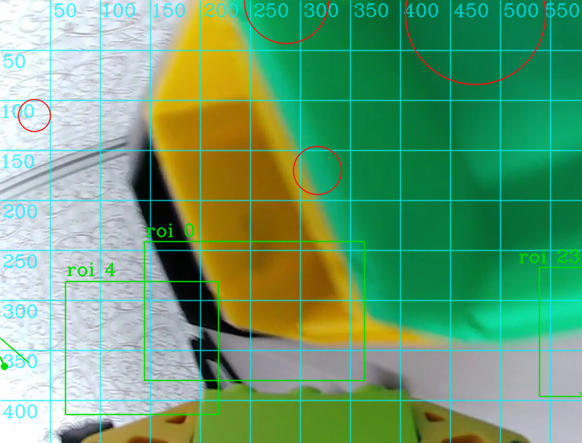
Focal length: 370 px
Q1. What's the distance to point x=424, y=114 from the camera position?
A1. ~0.132 m

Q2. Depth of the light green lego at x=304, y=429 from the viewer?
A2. ~0.063 m

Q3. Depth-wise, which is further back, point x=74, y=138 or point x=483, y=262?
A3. point x=74, y=138

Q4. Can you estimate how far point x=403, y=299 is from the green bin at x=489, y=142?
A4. ~0.077 m

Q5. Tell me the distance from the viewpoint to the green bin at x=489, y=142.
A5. ~0.130 m

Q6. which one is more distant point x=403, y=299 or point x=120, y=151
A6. point x=120, y=151

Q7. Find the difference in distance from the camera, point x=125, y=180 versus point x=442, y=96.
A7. ~0.530 m

